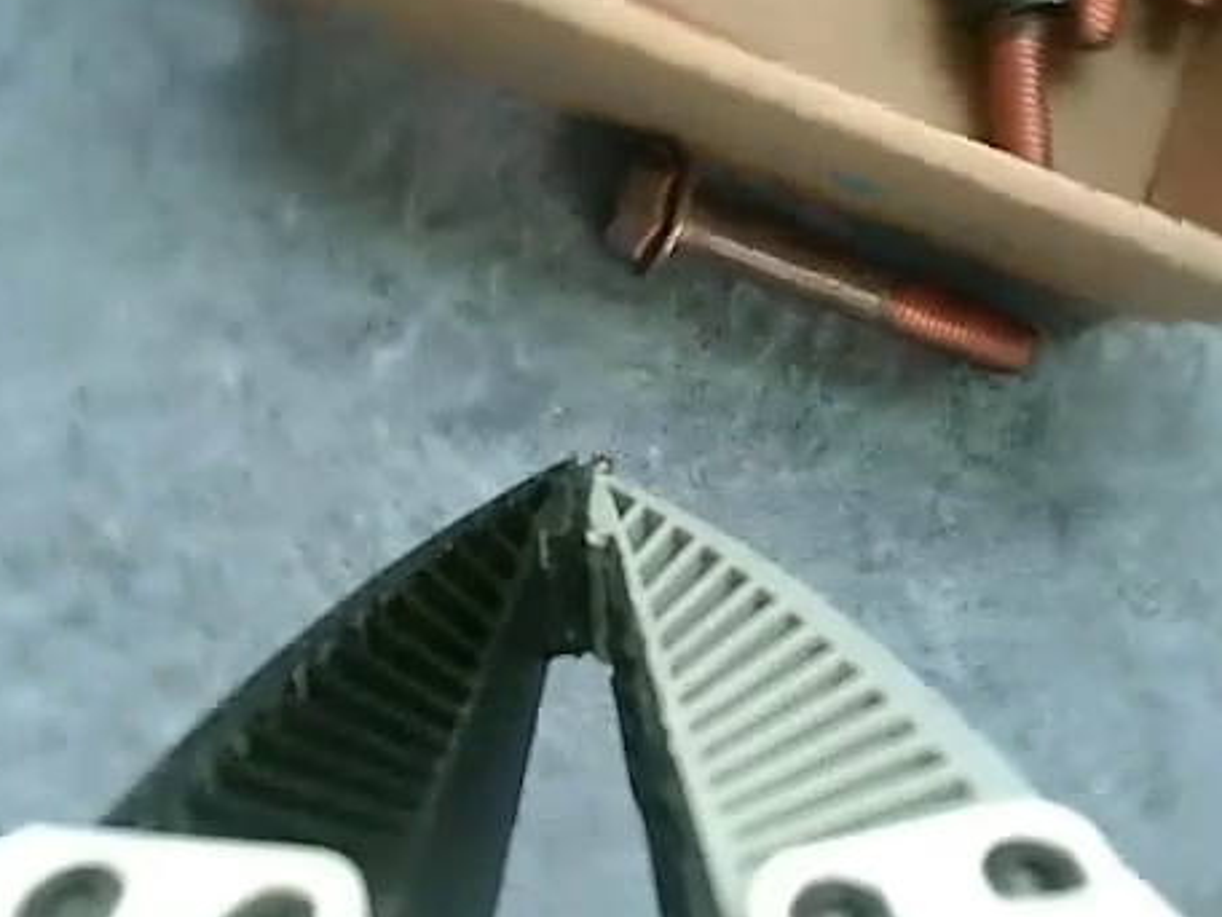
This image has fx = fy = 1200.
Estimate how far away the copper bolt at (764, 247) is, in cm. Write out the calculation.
Physical span ≈ 6.4 cm
Opposite edges: (617, 207), (984, 308)
Span in pixels = √((984 − 617)² + (308 − 207)²) = 381 px
Distance = focal length × physical span / span in pixels = 1200 × 6.4 / 381 = 20.2 cm
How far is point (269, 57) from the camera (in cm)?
18.0
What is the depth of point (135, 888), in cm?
7.3
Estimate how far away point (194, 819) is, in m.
0.08
